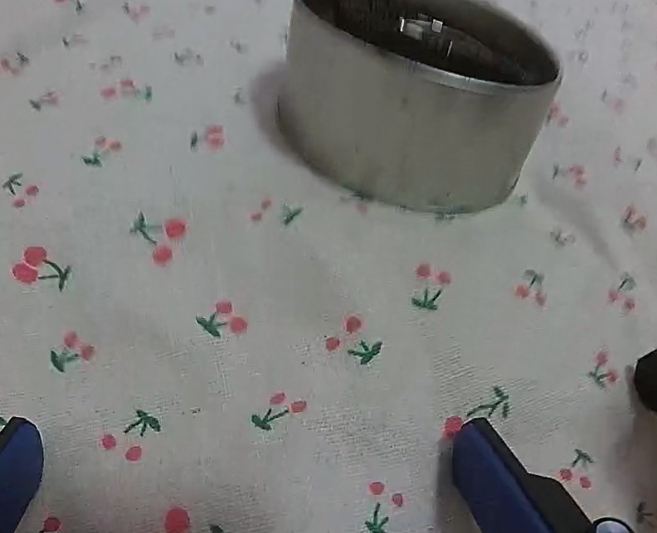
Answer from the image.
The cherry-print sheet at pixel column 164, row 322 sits 12 cm from the camera.
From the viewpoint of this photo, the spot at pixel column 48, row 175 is 14 cm away.
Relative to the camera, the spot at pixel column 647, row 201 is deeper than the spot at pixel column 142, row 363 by 6 cm.
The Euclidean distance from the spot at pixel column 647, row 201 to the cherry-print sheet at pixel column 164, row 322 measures 18 cm.
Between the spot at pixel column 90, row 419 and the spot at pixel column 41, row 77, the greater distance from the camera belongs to the spot at pixel column 41, row 77.
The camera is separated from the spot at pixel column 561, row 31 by 27 cm.
